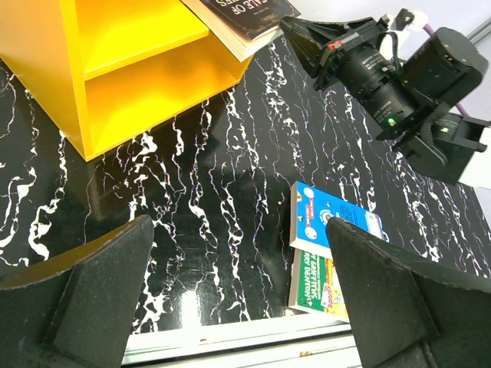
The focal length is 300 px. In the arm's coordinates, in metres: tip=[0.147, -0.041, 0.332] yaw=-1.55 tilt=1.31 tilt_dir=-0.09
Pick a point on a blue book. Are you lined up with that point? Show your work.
Blue book: at (314, 206)
Where the gripper would land, going straight down: (159, 287)
Error right in the picture ~ 0.253 m
Error up in the picture ~ 0.150 m
Picture right, in the arm's axes = (cos(yaw), sin(yaw)) = (cos(-1.55), sin(-1.55)) = (0.021, -1.000)
Picture up, in the arm's axes = (-sin(yaw), cos(yaw)) = (1.000, 0.021)
Move = error right * picture right + error up * picture up = 0.253 * (0.021, -1.000) + 0.150 * (1.000, 0.021) = (0.155, -0.250) m
Target = tip + move = (0.147, -0.041) + (0.155, -0.250) = (0.302, -0.291) m
Distance to move = sqrt(0.155**2 + (-0.250)**2) = 0.294 m
Lined up (within 0.02 m)? 0.294 >= 0.02, so no
